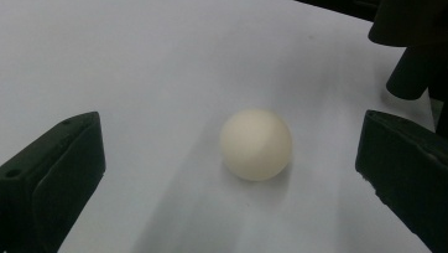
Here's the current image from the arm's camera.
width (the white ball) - 1.5 in.
